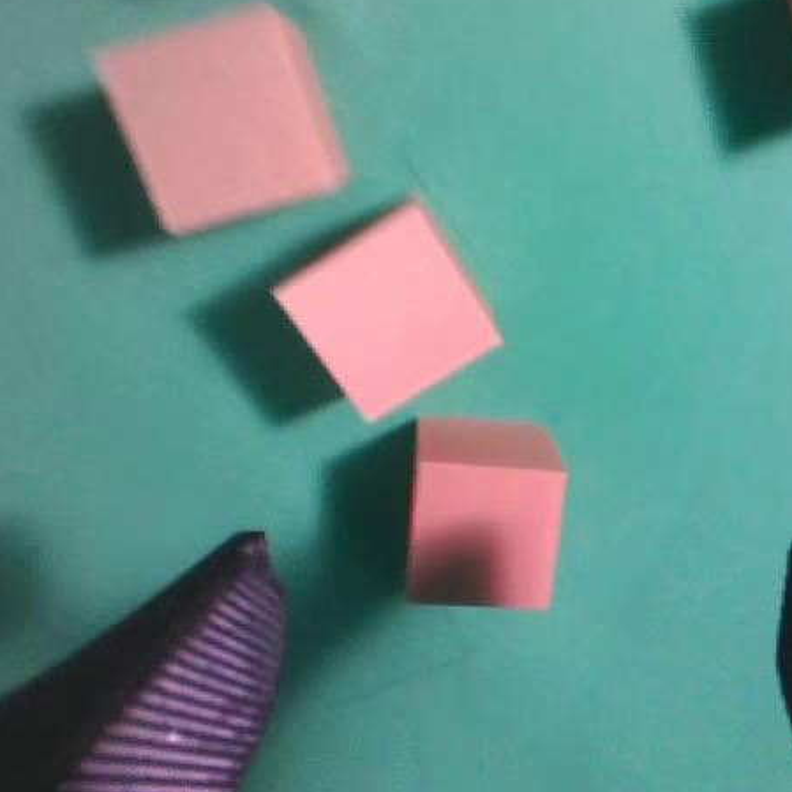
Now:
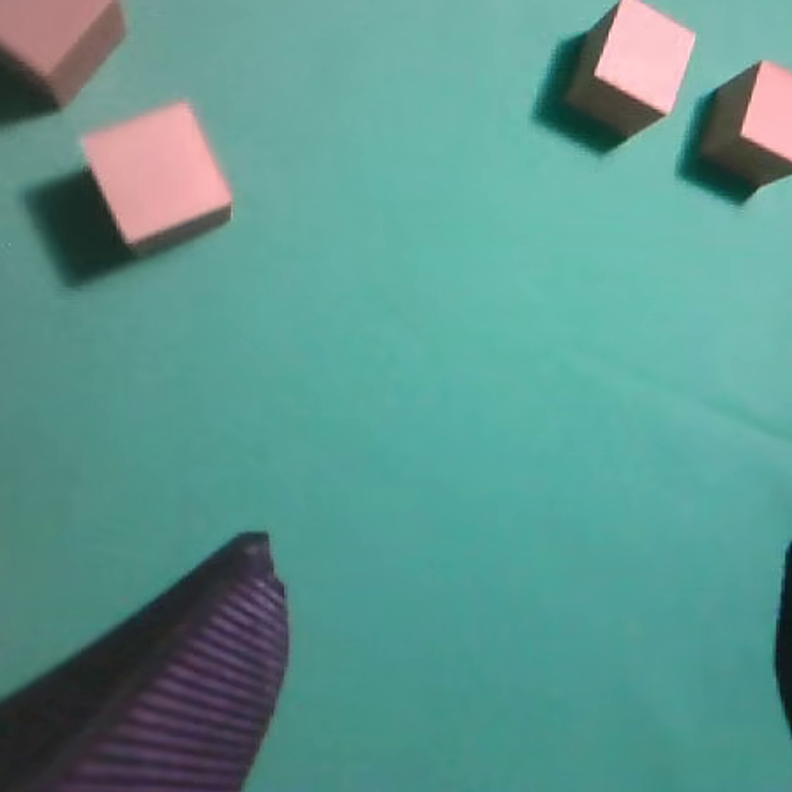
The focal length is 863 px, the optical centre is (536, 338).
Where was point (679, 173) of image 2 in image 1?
out of view
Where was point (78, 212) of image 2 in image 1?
[748, 37]
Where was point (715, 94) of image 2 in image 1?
out of view
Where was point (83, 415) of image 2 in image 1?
[711, 306]
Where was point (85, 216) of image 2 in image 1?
[755, 42]
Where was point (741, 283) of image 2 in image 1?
out of view
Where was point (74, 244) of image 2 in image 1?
[737, 81]
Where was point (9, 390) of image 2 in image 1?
[636, 266]
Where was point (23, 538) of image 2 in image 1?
[626, 440]
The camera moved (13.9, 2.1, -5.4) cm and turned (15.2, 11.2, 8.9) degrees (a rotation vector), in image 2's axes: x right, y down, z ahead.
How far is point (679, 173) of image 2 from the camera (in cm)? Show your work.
Same point in image 1: out of view, so can't triangulate
Depth ≈ 32.7 cm
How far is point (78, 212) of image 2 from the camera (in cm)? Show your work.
Same point in image 1: (748, 37)
Lens distortion: small
With the camera's turn undone = (748, 37) rotated by (-15.2, -11.2, -8.9) degrees = (540, 267)
Disparity in x = 540 − 78 = 462 px
Pixels from centre = 540 − 536 = 4 px
Depth = (focal length × move right − pixels from centre × move ahead) / disparity = (863 × 13.9 − 4 × (-5.4)) / 462 = (11995.7 − (-21.6)) / 462 = 12017.3 / 462 = 26.0 cm
